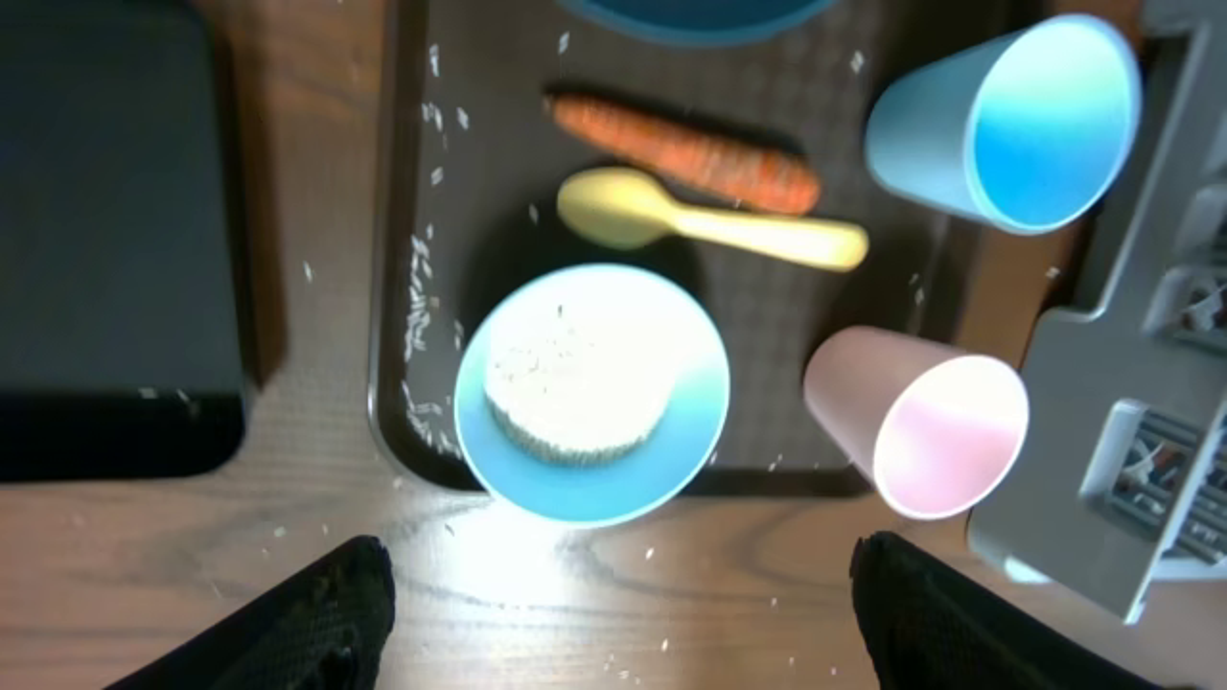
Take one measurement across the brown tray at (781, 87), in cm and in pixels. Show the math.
Real span ≈ 30.6 cm
Edge pixels: (379, 238), (974, 250)
Apparent span = √((974 - 379)² + (250 - 238)²) = 595 px
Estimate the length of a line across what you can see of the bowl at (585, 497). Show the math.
Real span ≈ 11.8 cm
Edge pixels: (551, 517), (634, 268)
Apparent span = √((634 - 551)² + (517 - 268)²) = 262 px
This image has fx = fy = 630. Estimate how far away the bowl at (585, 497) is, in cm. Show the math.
Distance = focal length · real span / apparent span = 630 · 11.8 / 262 = 28.4 cm
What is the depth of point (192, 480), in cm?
28.7
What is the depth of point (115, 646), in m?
0.303
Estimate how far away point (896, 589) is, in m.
0.078
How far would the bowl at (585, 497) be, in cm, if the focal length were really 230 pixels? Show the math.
Distance = focal length · real span / apparent span = 230 · 11.8 / 262 = 10.4 cm
